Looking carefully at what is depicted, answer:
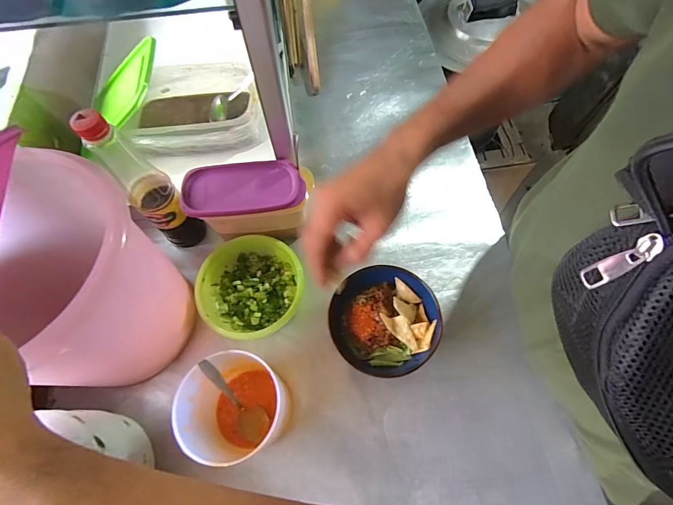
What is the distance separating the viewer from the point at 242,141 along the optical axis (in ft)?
2.088

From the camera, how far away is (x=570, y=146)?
5.338ft

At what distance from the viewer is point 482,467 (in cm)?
47.3

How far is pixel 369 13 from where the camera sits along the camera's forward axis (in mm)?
864

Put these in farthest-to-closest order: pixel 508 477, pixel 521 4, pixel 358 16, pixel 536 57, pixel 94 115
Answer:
pixel 521 4
pixel 358 16
pixel 508 477
pixel 94 115
pixel 536 57

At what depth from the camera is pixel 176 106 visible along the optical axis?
0.690m

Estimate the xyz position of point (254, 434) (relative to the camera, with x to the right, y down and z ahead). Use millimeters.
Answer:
(-113, 252, 494)

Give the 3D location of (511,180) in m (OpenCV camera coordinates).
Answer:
(0.645, -0.264, 1.300)

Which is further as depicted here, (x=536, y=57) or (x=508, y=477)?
(x=508, y=477)

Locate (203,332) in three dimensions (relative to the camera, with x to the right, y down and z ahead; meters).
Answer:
(-0.214, 0.129, 0.572)

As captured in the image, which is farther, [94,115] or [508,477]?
[508,477]

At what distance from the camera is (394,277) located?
1.718ft

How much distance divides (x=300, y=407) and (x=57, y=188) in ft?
1.383

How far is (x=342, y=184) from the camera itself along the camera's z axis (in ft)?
1.072

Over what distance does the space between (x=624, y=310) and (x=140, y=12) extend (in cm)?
45.5

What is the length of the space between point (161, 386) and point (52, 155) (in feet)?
1.125

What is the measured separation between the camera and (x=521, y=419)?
495 mm

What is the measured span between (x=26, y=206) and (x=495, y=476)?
0.686 m

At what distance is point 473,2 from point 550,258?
956 mm

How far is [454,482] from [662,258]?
42.6 cm

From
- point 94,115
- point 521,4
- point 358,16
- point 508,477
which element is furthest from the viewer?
point 521,4

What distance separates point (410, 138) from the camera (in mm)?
335

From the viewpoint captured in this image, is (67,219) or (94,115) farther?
(67,219)
